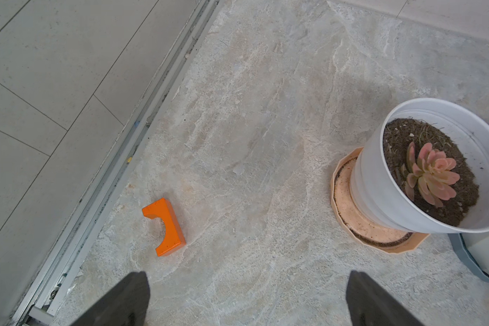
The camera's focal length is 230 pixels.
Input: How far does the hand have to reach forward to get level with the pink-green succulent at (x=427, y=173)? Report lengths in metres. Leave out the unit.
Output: 0.14
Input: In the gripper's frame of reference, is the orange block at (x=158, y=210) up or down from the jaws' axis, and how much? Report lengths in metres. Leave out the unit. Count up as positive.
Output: -0.11
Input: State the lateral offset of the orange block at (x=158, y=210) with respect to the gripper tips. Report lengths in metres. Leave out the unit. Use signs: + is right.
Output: -0.11
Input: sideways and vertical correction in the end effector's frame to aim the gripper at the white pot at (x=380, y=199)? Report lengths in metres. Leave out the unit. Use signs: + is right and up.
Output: (0.14, -0.07)
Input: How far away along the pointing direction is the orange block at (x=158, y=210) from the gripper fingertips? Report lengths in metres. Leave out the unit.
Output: 0.16
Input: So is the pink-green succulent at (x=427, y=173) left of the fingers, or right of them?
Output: right
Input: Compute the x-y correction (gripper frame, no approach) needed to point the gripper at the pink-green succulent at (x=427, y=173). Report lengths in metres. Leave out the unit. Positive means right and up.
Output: (0.19, -0.05)
